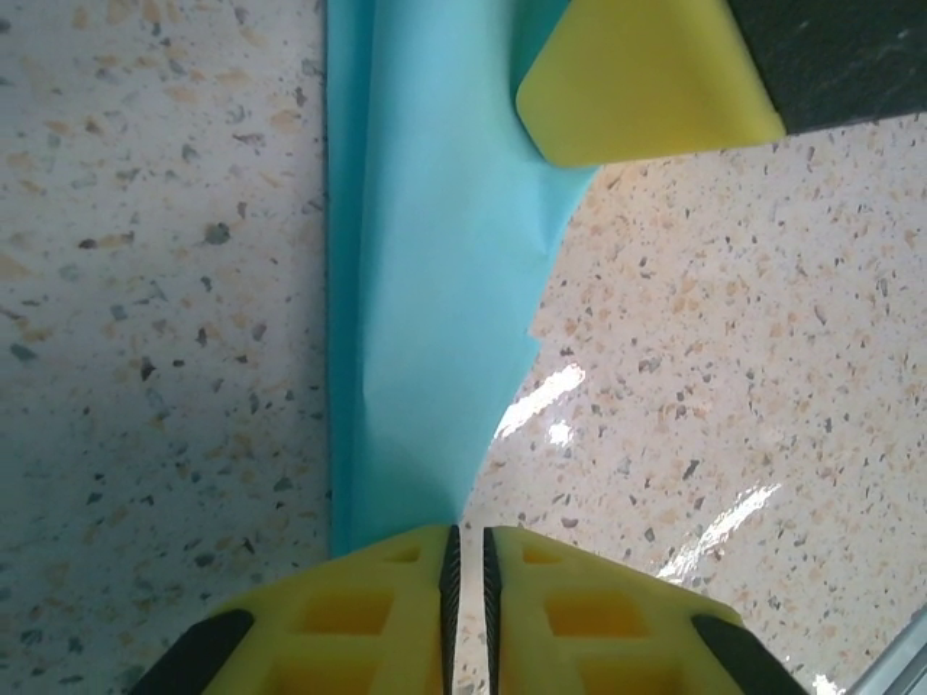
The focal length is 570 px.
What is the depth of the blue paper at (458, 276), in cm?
10.5
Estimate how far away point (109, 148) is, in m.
0.080
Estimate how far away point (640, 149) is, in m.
0.084
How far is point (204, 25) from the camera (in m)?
0.083
